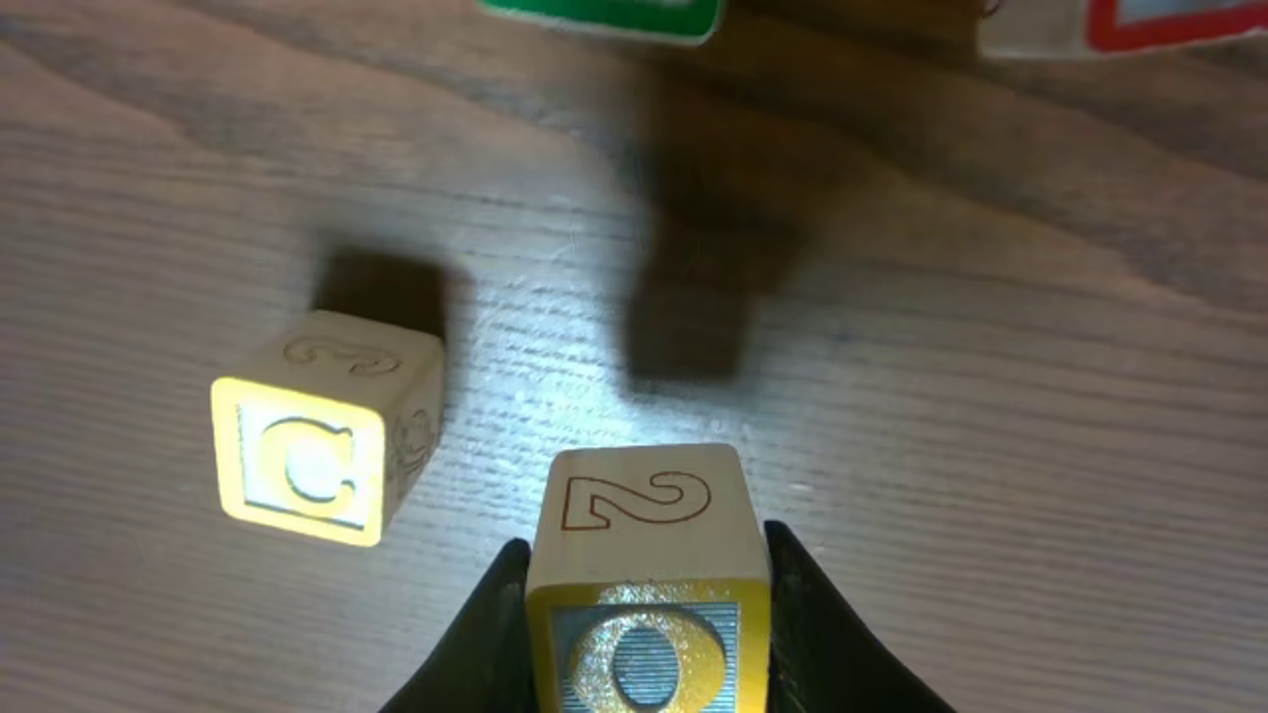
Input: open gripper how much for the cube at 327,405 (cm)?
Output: About 4 cm
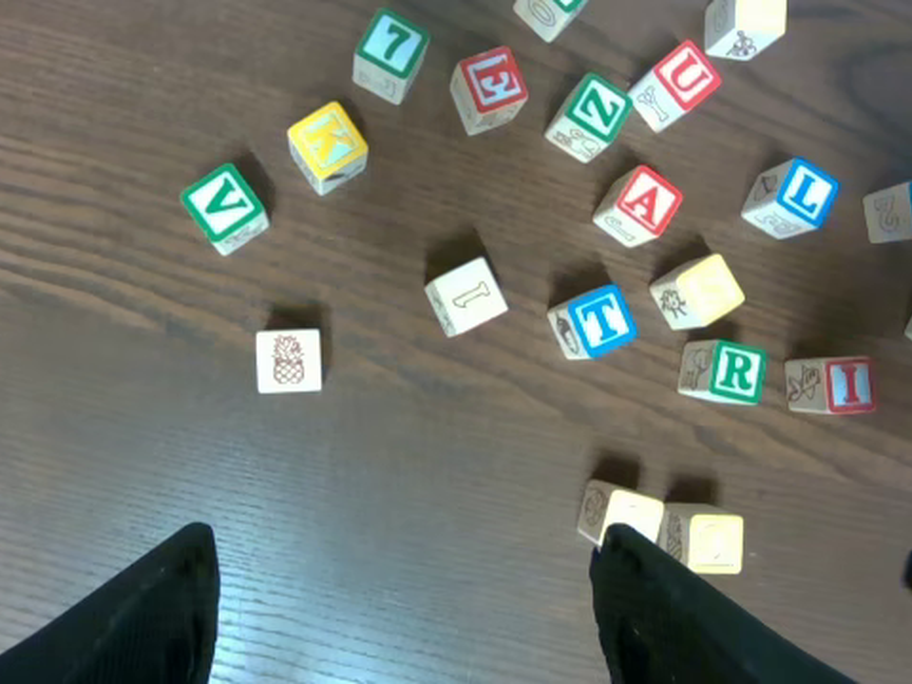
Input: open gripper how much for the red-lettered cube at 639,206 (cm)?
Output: About 4 cm
